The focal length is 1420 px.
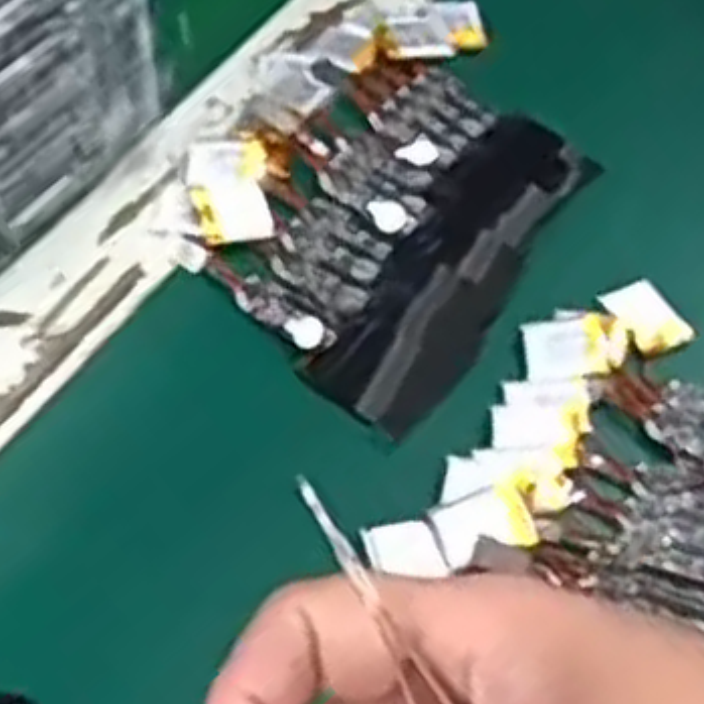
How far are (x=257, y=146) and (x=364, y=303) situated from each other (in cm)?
7.2

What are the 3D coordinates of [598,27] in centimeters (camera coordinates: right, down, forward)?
(11.0, -14.4, 63.8)

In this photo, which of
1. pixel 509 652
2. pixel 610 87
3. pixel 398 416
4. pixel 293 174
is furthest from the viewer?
pixel 610 87

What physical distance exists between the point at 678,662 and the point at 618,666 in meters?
0.012

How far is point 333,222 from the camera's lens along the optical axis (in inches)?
17.38

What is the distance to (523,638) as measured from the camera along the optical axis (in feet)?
0.796

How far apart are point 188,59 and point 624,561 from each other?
30.1cm

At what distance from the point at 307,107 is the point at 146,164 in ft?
0.183

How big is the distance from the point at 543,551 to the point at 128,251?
159mm

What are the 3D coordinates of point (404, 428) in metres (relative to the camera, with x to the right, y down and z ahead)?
(0.015, 0.022, 0.400)

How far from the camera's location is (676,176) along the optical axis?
2.101 ft

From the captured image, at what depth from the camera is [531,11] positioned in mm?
655

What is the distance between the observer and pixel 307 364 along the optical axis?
411 mm

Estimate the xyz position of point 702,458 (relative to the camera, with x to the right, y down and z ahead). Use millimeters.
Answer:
(98, 30, 393)

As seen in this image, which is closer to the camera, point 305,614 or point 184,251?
point 305,614

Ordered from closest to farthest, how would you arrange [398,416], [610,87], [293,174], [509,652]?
[509,652]
[398,416]
[293,174]
[610,87]

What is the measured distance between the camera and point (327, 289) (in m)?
0.423

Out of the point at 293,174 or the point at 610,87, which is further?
the point at 610,87

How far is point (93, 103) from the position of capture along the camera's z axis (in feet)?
1.381

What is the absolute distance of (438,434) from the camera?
0.393 metres

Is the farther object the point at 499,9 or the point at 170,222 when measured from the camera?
the point at 499,9

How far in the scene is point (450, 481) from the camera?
38.1cm

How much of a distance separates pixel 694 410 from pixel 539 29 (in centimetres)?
30.2
